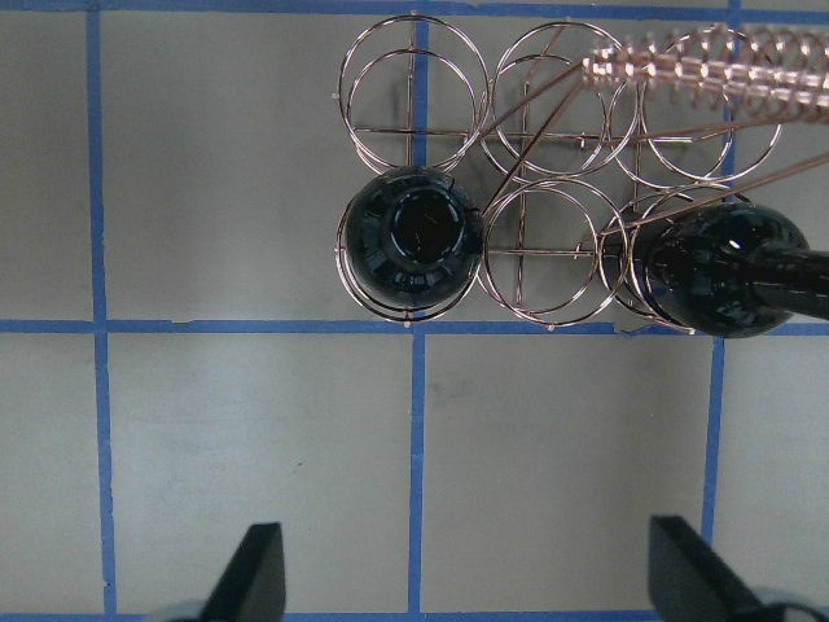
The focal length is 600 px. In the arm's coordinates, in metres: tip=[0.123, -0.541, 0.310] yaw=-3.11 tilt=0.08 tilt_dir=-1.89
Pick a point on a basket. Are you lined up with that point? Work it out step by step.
Basket: at (706, 68)
Spot straight below the gripper: (422, 372)
Gap right in the image: about 0.057 m
Gap up in the image: about 0.113 m
Image right, in the arm's axes = (cos(yaw), sin(yaw)) = (cos(-3.11), sin(-3.11)) = (-1.000, -0.032)
Image up, in the arm's axes = (-sin(yaw), cos(yaw)) = (0.032, -1.000)
Move = gap right * image right + gap up * image up = 0.057 * (-1.000, -0.032) + 0.113 * (0.032, -1.000) = (-0.053, -0.115) m
Goal = tip + move = (0.123, -0.541) + (-0.053, -0.115) = (0.070, -0.656) m
Distance to move = sqrt((-0.053)^2 + (-0.115)^2) = 0.127 m
Lined up (within 0.02 m)? 0.127 >= 0.02, so no
